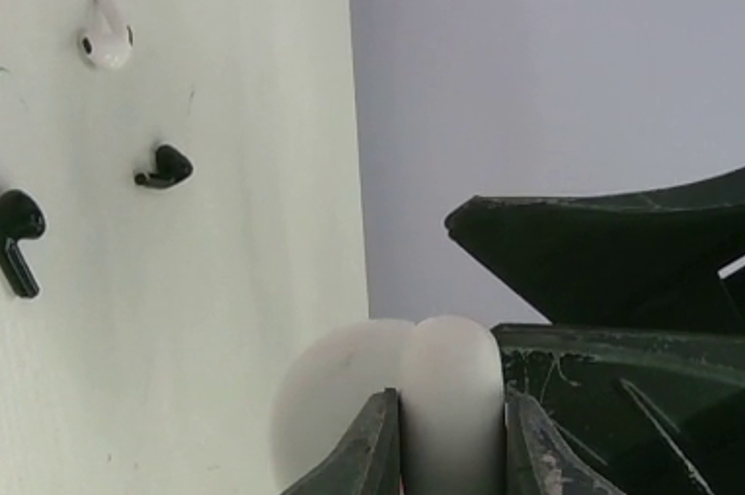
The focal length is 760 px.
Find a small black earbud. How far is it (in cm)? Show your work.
Position in the image: (14, 221)
Edges: (17, 190), (17, 295)
Size in pixels = 295 - 190 = 105 px
Actual size: about 3.2 cm
Depth = focal length * actual size / size in pixels = 760 * 3.2 / 105 = 23.2 cm
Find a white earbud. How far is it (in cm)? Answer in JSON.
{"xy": [106, 41], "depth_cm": 26.9}
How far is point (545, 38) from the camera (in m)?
0.743
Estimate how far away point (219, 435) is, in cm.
38.4
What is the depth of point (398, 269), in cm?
80.6
